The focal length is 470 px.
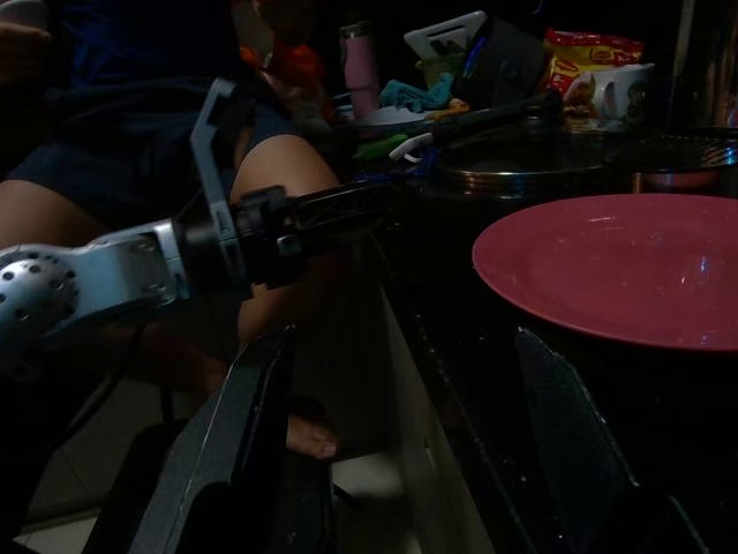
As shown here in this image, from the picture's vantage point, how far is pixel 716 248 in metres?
0.295

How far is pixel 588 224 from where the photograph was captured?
34.9cm

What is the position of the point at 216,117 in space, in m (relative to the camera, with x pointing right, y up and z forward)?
(-0.092, 0.090, 0.276)

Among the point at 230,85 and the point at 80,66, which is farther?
the point at 80,66

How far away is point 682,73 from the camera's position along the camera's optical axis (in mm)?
443

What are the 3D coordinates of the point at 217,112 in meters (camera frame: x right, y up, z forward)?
(-0.091, 0.092, 0.275)

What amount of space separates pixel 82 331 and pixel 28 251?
1.96 inches

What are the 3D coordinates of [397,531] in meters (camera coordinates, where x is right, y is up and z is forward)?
(0.057, -0.565, 0.988)

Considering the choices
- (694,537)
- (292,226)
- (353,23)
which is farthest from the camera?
(353,23)

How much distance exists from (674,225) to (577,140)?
29.2 centimetres

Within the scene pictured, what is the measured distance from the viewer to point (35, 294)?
0.232 m

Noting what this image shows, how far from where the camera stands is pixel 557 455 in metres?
0.085

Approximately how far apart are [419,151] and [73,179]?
50.9 cm

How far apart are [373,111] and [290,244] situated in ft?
2.677

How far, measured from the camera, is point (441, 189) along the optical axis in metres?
0.513

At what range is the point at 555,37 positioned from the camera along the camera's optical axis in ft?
2.395

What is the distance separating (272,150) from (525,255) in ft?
1.508

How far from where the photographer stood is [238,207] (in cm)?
26.9

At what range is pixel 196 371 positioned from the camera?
31.98 inches

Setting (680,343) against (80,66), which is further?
(80,66)

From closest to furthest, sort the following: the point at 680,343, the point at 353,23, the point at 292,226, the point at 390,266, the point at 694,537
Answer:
the point at 694,537
the point at 680,343
the point at 292,226
the point at 390,266
the point at 353,23

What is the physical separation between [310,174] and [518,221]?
350mm
